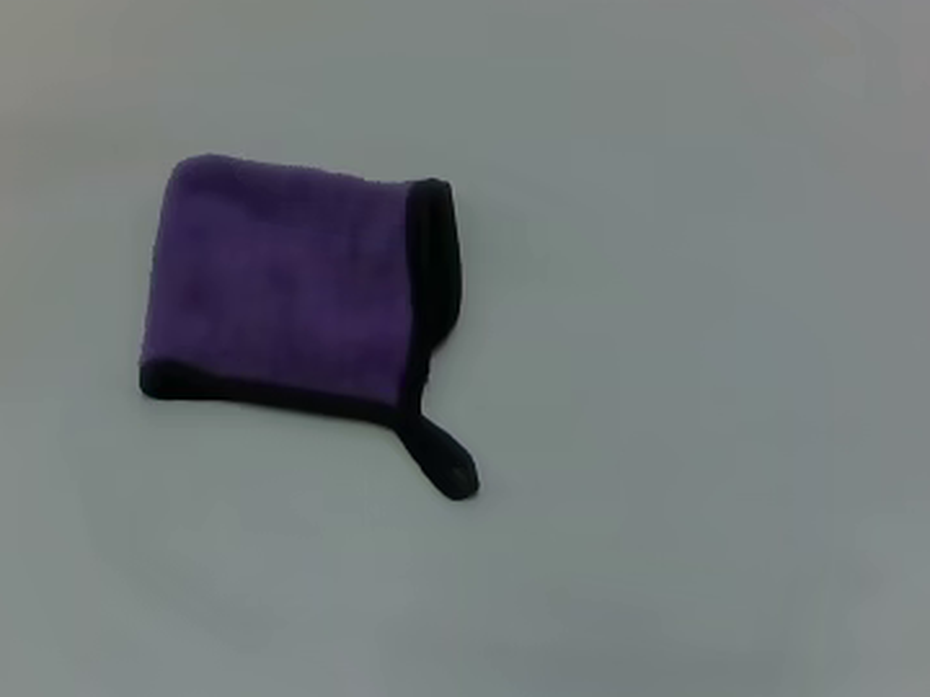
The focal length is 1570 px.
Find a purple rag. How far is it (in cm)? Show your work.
Location: (306, 285)
Opposite edges: (150, 306), (443, 339)
Apparent size = sqrt((443 - 150)^2 + (339 - 306)^2) = 295 px
True size ≈ 11.4 cm
Depth = focal length * true size / apparent size = 1570 * 11.4 / 295 = 60.7 cm
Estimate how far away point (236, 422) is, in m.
0.592
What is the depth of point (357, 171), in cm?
66.6
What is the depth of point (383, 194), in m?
0.641
